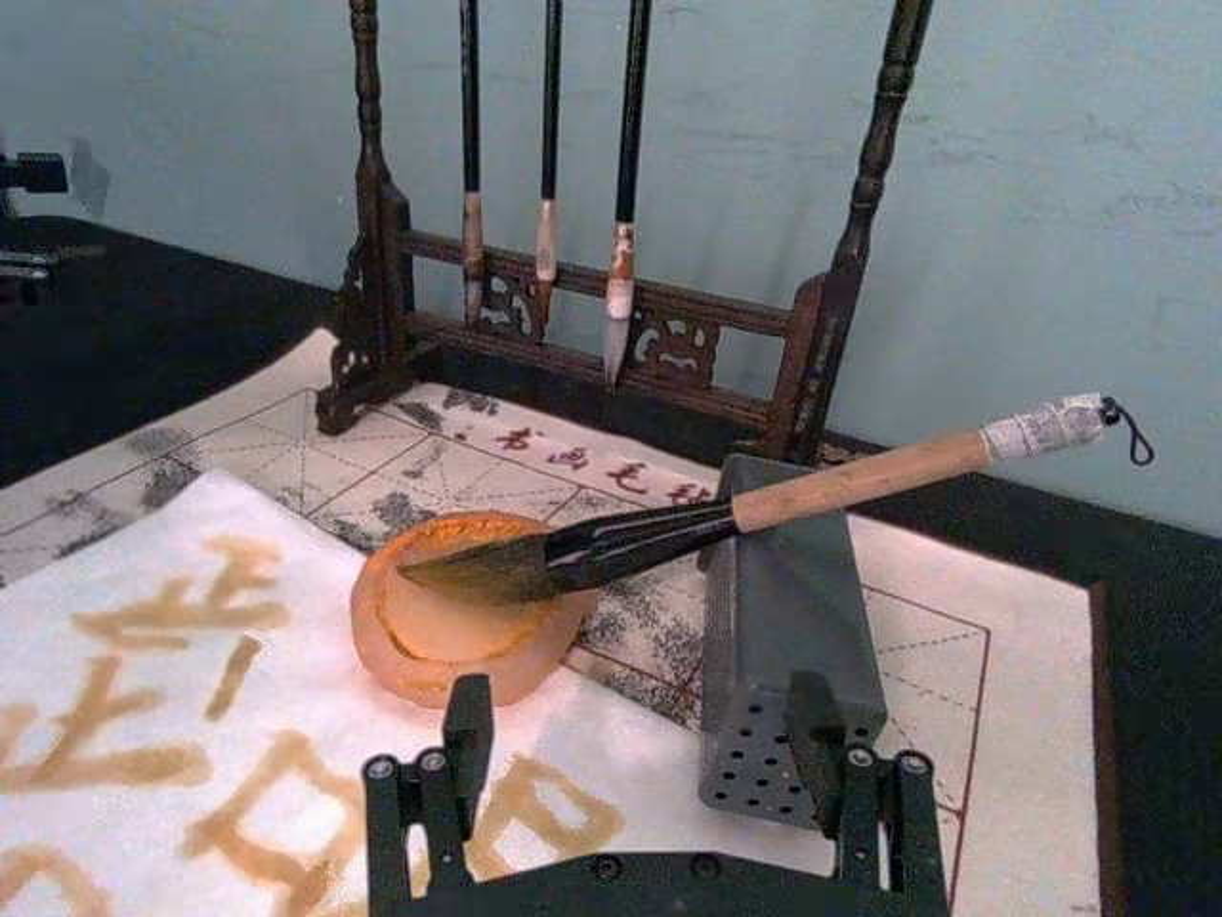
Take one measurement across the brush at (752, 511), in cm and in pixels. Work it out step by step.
True size ~ 23.8 cm
Endpoints: (439, 591), (1118, 420)
Size in the image = sqrt((1118 - 439)**2 + (591 - 420)**2) = 700 px
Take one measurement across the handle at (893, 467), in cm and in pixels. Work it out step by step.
True size ~ 11.2 cm
Endpoints: (734, 510), (1101, 413)
Size in the image = sqrt((1101 - 734)**2 + (510 - 413)**2) = 380 px
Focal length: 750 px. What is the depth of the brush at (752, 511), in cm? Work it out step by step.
Distance = focal length * true size / size in the image = 750 * 23.8 / 700 = 25.5 cm
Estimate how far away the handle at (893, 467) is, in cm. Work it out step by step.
Distance = focal length * true size / size in the image = 750 * 11.2 / 380 = 22.1 cm
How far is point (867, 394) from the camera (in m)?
0.46
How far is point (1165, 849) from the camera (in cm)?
24.1
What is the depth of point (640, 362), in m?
0.38
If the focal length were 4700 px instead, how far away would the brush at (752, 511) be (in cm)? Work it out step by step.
Distance = focal length * true size / size in the image = 4700 * 23.8 / 700 = 159.8 cm
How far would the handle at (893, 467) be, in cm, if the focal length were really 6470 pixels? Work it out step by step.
Distance = focal length * true size / size in the image = 6470 * 11.2 / 380 = 190.7 cm
